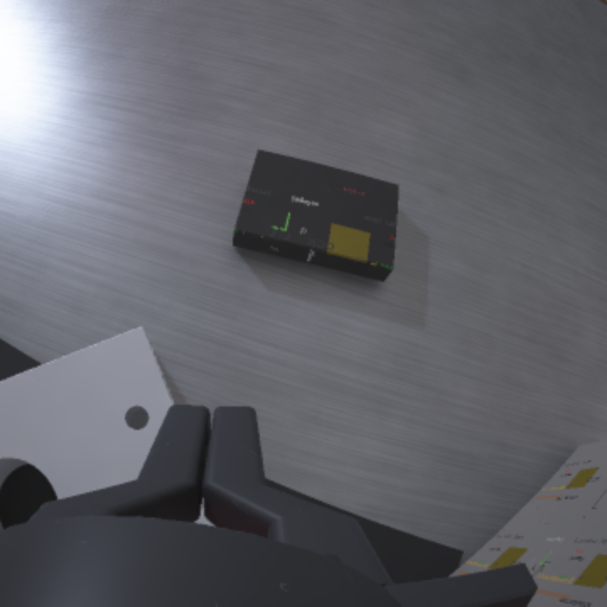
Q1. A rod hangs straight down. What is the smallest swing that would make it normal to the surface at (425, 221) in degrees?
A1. 0

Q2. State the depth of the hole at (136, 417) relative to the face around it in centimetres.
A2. 1

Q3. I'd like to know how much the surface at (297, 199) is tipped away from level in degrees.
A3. 0

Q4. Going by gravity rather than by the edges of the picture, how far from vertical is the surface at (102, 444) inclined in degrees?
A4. 90

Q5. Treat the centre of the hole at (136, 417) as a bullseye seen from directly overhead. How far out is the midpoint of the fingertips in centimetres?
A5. 3

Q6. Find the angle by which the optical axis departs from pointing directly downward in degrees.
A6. 25

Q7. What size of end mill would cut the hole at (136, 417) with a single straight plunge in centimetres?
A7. 1

